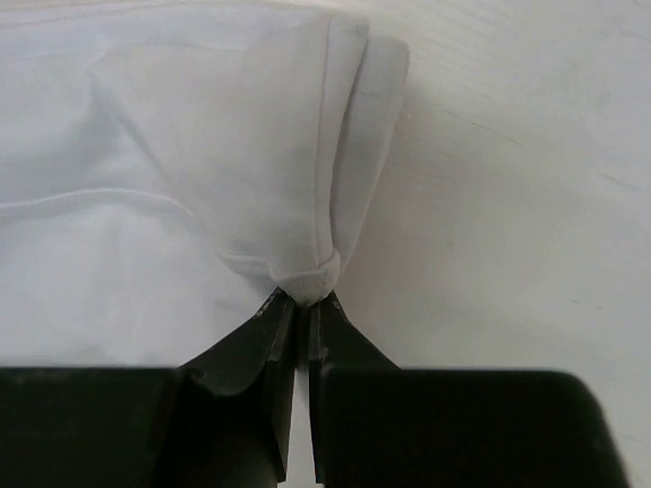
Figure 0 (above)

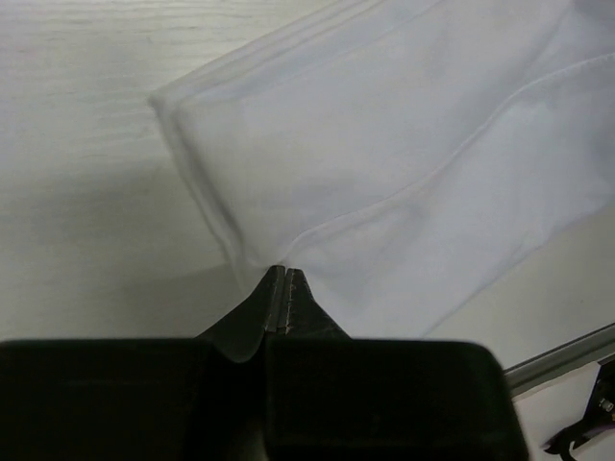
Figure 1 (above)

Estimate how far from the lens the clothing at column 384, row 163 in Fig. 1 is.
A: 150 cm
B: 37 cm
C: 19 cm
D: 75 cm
C
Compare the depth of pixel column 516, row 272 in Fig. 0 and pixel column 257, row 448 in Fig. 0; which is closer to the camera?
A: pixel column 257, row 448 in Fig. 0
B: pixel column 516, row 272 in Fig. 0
A
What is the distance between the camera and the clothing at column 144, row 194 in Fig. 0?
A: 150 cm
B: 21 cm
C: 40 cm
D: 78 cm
B
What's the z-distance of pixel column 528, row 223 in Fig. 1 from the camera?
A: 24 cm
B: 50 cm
A
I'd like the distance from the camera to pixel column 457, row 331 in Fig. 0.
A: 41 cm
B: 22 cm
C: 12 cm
B
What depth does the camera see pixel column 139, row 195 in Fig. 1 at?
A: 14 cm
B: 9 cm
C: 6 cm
A
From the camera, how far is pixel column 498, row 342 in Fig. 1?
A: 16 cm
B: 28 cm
B
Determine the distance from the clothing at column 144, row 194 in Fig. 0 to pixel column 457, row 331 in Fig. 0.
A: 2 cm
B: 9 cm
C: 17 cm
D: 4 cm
C
